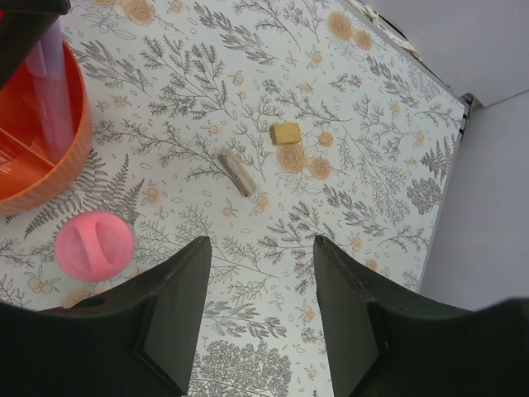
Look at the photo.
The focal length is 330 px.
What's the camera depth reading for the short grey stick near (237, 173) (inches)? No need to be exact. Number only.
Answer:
13
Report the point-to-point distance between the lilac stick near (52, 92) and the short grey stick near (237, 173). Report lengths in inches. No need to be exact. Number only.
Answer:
7
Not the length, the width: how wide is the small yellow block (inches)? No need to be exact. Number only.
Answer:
1
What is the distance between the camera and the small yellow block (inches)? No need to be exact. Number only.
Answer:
15
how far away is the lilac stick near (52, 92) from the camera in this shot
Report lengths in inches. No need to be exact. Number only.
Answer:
9
